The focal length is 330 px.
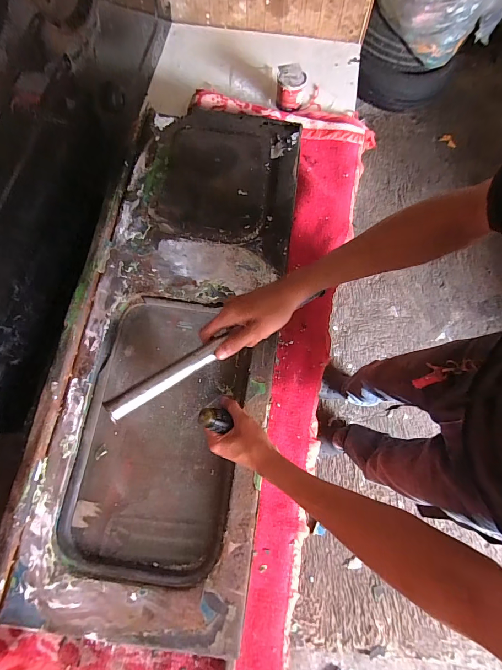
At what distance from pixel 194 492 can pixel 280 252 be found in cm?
46.3

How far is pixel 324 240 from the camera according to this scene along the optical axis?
74.1cm

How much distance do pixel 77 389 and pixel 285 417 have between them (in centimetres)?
37.8

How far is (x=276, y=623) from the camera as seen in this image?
554 millimetres

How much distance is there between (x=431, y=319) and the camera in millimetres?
1404

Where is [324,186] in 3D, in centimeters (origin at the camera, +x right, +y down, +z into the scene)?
(17.1, -34.6, 76.3)

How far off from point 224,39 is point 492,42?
4.895 feet

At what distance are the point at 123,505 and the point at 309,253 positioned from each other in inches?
23.68

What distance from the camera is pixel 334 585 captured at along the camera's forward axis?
3.741 ft

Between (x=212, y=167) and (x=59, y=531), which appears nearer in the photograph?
(x=59, y=531)

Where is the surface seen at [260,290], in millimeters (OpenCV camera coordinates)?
(12, -57, 419)

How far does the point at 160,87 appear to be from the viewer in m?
0.862

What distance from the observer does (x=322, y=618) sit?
3.624ft

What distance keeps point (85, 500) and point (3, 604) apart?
15.8 cm

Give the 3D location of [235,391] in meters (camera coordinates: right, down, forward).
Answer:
(-0.029, 0.099, 0.590)

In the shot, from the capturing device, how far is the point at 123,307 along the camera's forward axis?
620mm

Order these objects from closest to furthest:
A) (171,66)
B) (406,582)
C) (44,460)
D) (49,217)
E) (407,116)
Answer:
(406,582)
(44,460)
(49,217)
(171,66)
(407,116)

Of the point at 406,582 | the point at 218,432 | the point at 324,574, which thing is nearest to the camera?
the point at 406,582

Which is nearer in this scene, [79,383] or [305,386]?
[79,383]

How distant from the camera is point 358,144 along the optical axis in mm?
813

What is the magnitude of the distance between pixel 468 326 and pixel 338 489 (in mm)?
1291

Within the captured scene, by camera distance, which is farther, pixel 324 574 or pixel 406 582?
pixel 324 574

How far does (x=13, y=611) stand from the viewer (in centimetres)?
47.9
